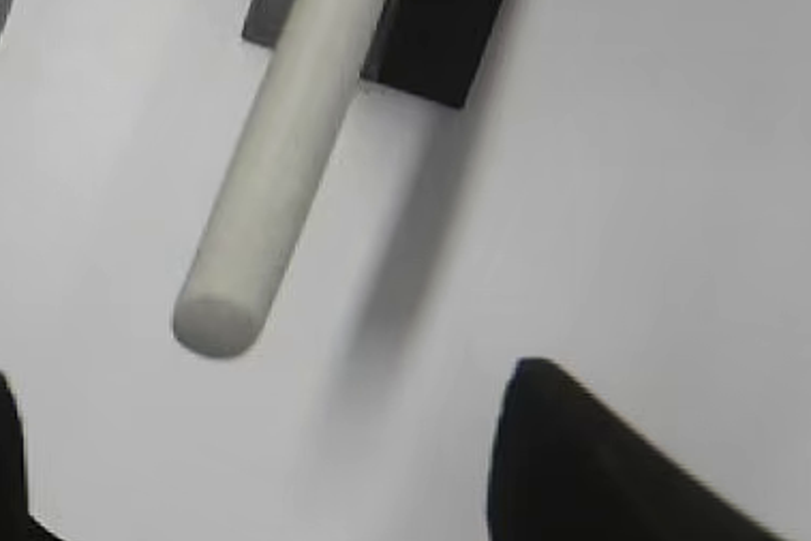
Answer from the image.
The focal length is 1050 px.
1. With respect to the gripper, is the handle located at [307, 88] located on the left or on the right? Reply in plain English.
The handle located at [307, 88] lies to the gripper's right.
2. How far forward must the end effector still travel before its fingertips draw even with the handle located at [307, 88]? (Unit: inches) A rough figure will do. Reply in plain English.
Ignoring sideways offset, the handle located at [307, 88] is ahead of the fingertips along the tool axis by 4 inches.
